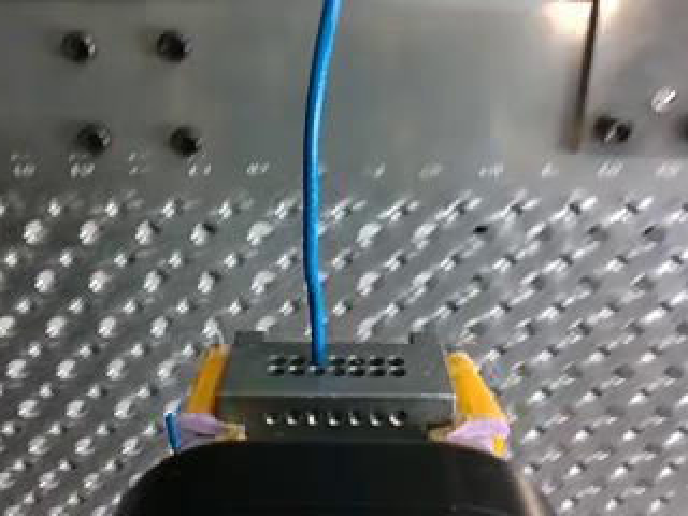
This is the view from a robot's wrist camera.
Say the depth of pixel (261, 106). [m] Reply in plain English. From the lens, pixel (261, 106) is about 0.214 m away.
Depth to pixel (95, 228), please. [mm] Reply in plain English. Seen from the camera, pixel (95, 228) lies at a depth of 232 mm.
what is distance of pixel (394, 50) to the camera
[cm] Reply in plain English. The depth of pixel (394, 50) is 20.7 cm.
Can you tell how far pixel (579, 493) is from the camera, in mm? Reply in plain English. Seen from the camera, pixel (579, 493) lies at a depth of 286 mm.
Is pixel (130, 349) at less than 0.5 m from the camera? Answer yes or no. Yes.
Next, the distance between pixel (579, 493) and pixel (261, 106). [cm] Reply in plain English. As the crow flies, pixel (579, 493) to pixel (261, 106) is 21.4 cm.
